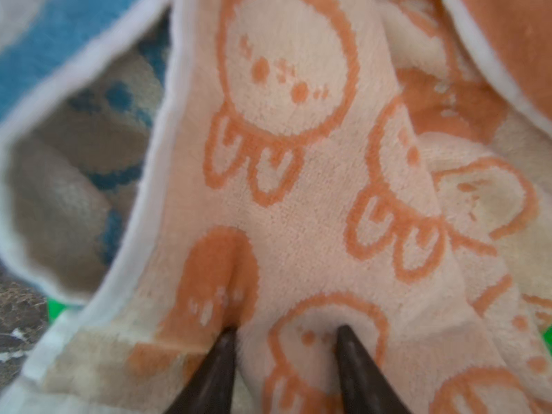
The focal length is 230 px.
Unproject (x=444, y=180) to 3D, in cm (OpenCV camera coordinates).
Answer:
(6.6, -1.0, 8.8)

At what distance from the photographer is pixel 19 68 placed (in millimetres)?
48

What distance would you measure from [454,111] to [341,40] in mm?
56

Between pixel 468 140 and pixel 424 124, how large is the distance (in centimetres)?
1.7

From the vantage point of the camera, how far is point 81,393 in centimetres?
7.1

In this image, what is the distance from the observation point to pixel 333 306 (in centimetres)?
8.0

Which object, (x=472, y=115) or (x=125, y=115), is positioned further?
(x=472, y=115)

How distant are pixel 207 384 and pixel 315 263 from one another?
44 millimetres

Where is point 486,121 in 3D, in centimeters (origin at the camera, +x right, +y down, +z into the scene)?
(8.5, -3.2, 9.0)

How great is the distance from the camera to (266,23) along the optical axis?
0.07 m

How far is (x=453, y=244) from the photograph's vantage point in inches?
3.49

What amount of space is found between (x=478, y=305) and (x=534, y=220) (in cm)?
3.9

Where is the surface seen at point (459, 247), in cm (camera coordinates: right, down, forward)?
(7.3, 1.5, 8.9)

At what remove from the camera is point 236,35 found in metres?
0.07

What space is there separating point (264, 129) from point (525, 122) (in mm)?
101

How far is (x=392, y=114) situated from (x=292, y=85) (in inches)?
1.40

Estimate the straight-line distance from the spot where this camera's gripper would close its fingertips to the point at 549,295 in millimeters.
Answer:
117

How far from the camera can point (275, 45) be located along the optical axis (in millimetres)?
72

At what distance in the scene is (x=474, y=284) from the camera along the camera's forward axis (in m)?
0.09

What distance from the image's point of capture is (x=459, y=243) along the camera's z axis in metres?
0.09

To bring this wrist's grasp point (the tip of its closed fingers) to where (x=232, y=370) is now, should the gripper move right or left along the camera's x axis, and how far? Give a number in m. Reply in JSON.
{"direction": "left", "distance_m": 0.016}

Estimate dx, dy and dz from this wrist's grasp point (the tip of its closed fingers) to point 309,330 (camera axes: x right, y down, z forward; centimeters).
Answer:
(0.9, -1.0, -1.4)
